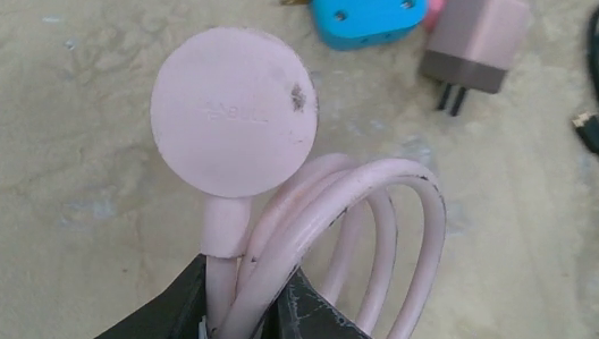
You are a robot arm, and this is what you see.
The point at x=462, y=107 appears at a camera distance of 27.8 cm.
The distance from the camera to the point at x=444, y=27 comes out to 25.2 cm.
The point at x=396, y=120 sits 25.9 cm from the camera.
Of the point at x=312, y=25 and the point at x=304, y=191, the more remote from the camera is the point at x=312, y=25.
The distance from the camera to the point at x=550, y=91 comes out to 30.9 cm.
The point at x=514, y=285 sits 26.7 cm from the camera.
